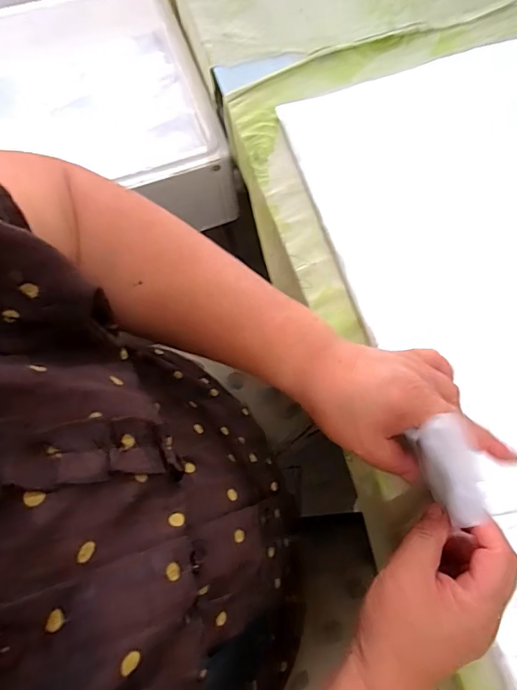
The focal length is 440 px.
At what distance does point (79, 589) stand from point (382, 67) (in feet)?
1.660

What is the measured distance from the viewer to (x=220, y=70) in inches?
19.04

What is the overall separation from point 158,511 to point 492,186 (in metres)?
0.399

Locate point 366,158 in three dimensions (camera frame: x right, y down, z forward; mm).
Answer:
(113, -187, 431)

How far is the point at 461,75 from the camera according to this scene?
42.4 centimetres

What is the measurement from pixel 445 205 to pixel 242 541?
0.343m

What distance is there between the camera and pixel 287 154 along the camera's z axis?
0.444m

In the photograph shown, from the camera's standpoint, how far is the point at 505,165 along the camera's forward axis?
400 millimetres

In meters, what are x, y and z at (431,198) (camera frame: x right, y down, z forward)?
(0.173, -0.143, 0.411)

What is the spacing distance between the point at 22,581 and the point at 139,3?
2.216ft

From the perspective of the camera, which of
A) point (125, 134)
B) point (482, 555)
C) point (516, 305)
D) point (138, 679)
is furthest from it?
point (125, 134)

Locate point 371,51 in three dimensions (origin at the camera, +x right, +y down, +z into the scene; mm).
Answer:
(125, -313, 457)

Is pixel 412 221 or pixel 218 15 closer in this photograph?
pixel 412 221

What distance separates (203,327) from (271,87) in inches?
11.85

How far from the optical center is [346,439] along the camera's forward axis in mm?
310

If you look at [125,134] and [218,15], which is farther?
[125,134]

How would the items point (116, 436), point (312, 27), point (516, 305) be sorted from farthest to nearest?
point (312, 27), point (516, 305), point (116, 436)

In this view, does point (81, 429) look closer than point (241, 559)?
Yes

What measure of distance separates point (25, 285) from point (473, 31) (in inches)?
20.66

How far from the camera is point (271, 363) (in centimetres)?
31.5

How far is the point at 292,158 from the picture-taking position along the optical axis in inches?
17.46

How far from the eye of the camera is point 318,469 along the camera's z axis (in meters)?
0.969

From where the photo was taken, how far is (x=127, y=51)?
0.611 metres
